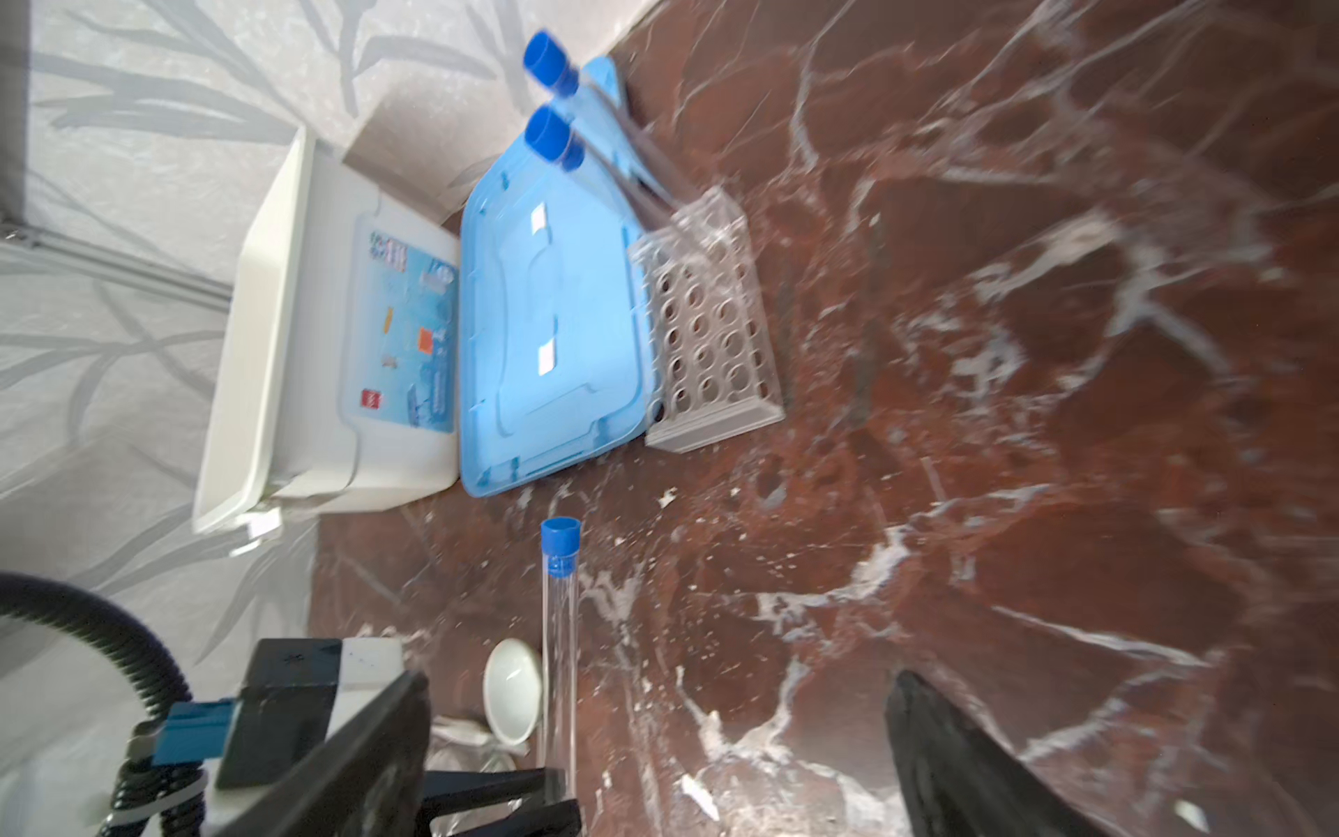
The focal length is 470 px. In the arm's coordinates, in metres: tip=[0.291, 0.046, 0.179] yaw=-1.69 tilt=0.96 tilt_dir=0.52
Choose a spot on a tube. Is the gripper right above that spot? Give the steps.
Tube: pixel (560, 530)
Spot straight below the gripper: (887, 608)
Offset right in the picture ~ -0.090 m
Offset up in the picture ~ 0.034 m
Picture right, in the arm's axes = (cos(yaw), sin(yaw)) = (cos(-1.69), sin(-1.69)) = (-0.119, -0.993)
Picture up, in the arm's axes = (-sin(yaw), cos(yaw)) = (0.993, -0.119)
Move = offset right * picture right + offset up * picture up = -0.090 * (-0.119, -0.993) + 0.034 * (0.993, -0.119) = (0.044, 0.085) m
Goal = tip + move = (0.291, 0.046) + (0.044, 0.085) = (0.335, 0.131) m
Length of the move = sqrt(0.044**2 + 0.085**2) = 0.096 m
Lined up (within 0.02 m)? 0.096 >= 0.02, so no
